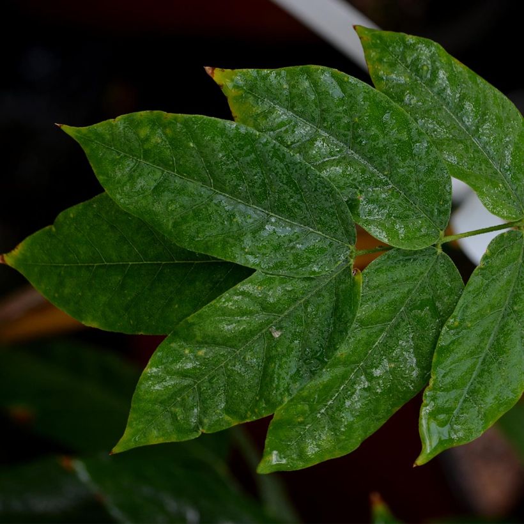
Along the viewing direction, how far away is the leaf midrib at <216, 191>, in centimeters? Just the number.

19.3

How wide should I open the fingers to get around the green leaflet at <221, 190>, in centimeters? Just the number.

2.6

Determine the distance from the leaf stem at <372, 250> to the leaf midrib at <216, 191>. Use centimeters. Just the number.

3.6

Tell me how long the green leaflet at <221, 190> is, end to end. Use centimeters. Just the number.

6.2

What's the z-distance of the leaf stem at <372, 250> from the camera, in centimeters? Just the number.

20.4

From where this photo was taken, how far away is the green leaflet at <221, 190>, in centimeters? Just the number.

19.3

